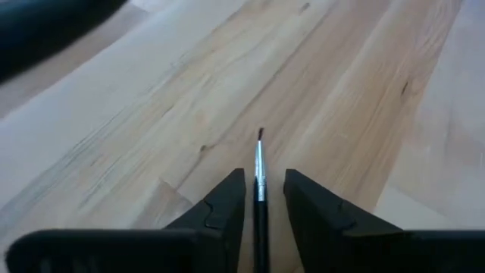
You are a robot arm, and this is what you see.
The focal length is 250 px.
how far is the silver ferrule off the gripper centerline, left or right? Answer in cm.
0.3 centimeters left
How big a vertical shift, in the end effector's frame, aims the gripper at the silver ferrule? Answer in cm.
0.4 centimeters up
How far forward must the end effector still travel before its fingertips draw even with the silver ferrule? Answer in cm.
~0.6 centimeters
